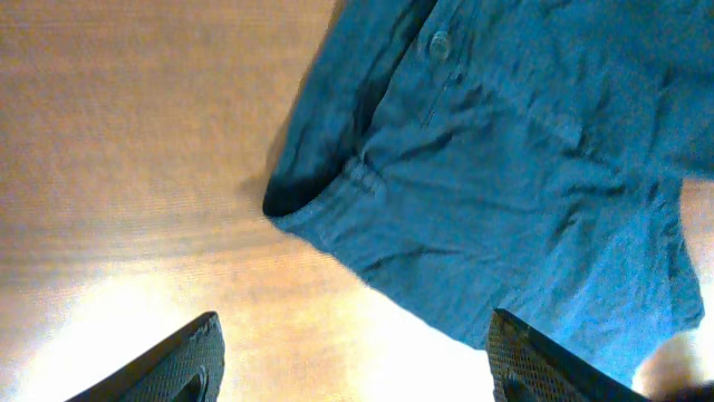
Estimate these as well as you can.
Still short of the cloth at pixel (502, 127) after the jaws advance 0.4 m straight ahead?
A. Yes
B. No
B.
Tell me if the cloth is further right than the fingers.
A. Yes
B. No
A.
